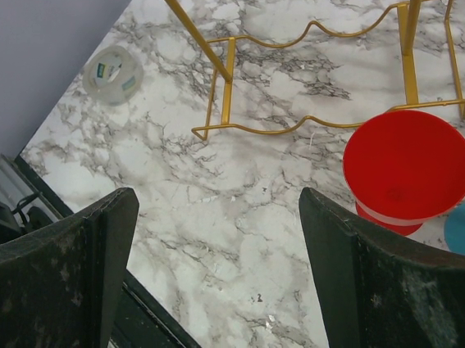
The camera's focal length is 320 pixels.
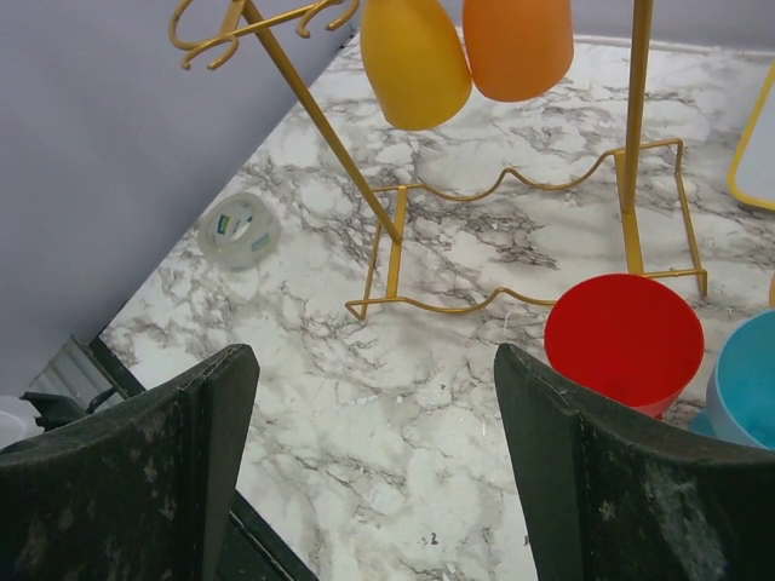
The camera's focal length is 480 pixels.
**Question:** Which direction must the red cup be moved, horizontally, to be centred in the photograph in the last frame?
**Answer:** left

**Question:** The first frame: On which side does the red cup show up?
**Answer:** right

